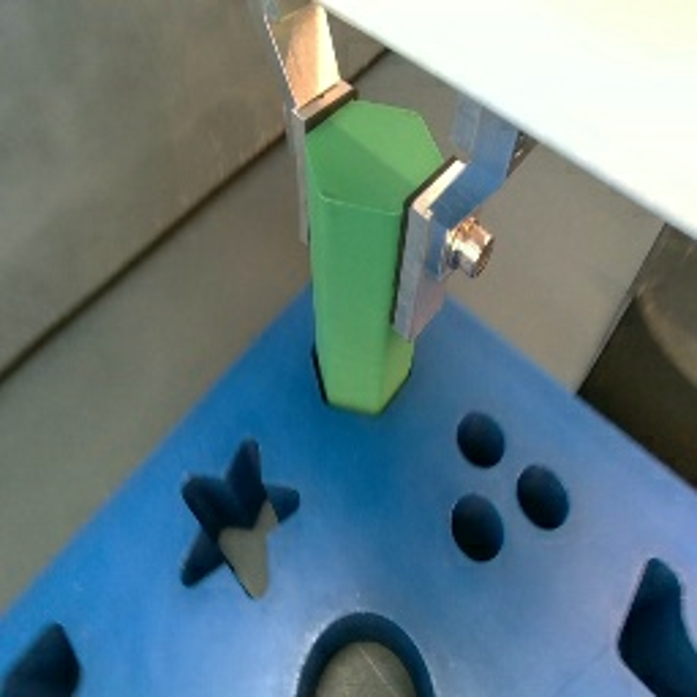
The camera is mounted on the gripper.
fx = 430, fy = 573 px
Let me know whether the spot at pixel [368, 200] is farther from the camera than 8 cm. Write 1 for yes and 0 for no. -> 1
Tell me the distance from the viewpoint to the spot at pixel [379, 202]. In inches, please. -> ~4.4 in
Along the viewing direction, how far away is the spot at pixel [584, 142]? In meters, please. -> ~0.070 m
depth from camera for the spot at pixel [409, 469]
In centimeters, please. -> ~15.9 cm
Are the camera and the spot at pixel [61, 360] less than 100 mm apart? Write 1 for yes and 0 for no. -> 0
